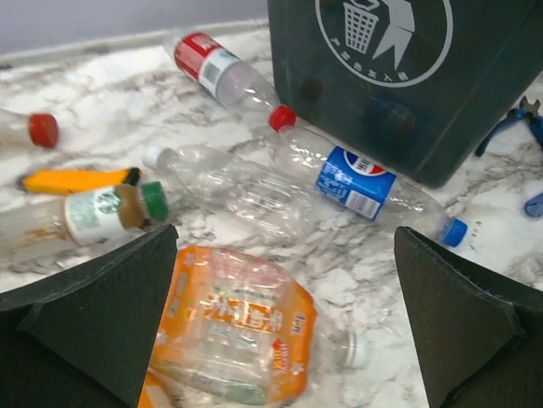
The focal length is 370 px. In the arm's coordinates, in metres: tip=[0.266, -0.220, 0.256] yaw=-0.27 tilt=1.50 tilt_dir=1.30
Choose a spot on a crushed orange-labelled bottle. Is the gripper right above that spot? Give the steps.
Crushed orange-labelled bottle: pixel (245, 337)
Going straight down, the gripper lands at: (276, 345)
Gap right in the picture: about -0.027 m
Gap up in the picture: about 0.006 m
Picture right, in the arm's axes = (cos(yaw), sin(yaw)) = (cos(-0.27), sin(-0.27)) = (0.964, -0.267)
Picture up, in the arm's axes = (-sin(yaw), cos(yaw)) = (0.267, 0.964)
Move = gap right * picture right + gap up * picture up = -0.027 * (0.964, -0.267) + 0.006 * (0.267, 0.964) = (-0.024, 0.013) m
Goal = tip + move = (0.266, -0.220) + (-0.024, 0.013) = (0.242, -0.207) m
Distance to move = sqrt((-0.024)^2 + 0.013^2) = 0.027 m
Lined up (within 0.02 m)? 0.027 >= 0.02, so no
